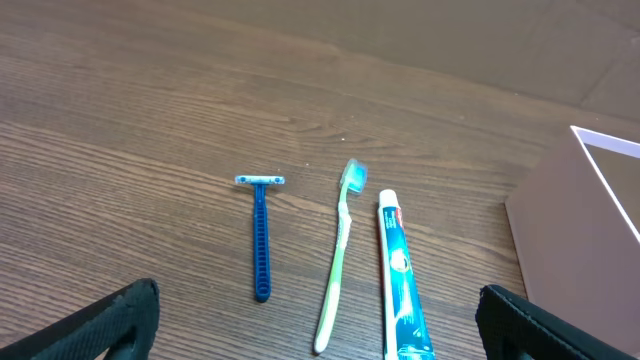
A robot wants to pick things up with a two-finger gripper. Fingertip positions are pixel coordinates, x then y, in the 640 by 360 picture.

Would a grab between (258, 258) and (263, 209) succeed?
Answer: No

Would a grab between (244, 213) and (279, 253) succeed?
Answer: No

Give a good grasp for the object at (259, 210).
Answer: [[230, 231], [290, 234]]

